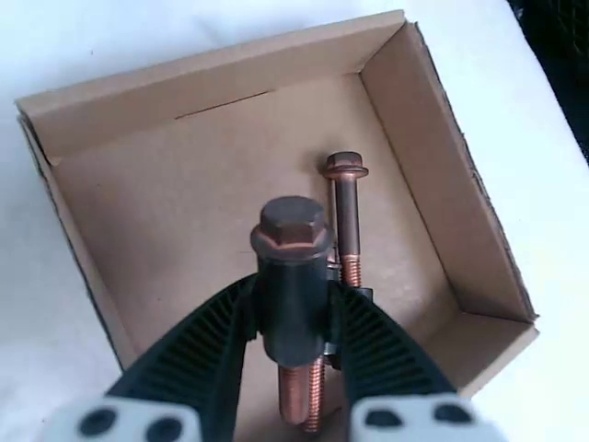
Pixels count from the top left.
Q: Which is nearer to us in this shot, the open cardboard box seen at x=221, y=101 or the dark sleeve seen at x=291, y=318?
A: The dark sleeve is in front.
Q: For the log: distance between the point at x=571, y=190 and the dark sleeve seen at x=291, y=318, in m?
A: Roughly 0.262 m in a straight line.
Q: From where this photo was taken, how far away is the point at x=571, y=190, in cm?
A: 29.1 cm, roughly.
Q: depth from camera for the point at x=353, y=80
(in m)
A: I'd estimate 0.217 m.
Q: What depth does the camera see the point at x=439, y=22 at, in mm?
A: Around 257 mm.
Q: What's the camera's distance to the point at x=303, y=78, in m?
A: Estimated at 0.199 m.
